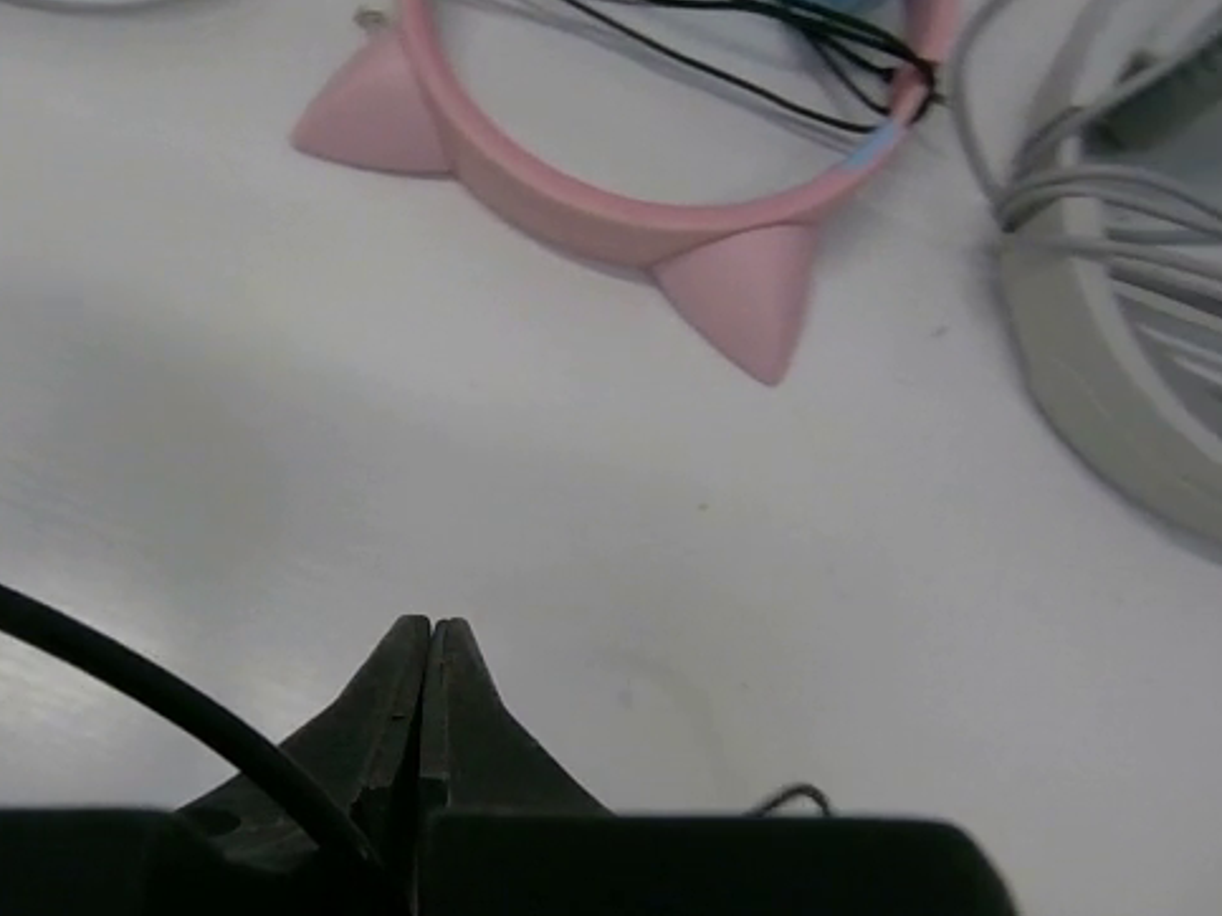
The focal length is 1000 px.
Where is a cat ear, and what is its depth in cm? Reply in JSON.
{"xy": [373, 120], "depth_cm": 30.5}
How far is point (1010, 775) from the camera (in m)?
0.27
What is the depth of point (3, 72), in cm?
31.3
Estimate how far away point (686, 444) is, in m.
0.30
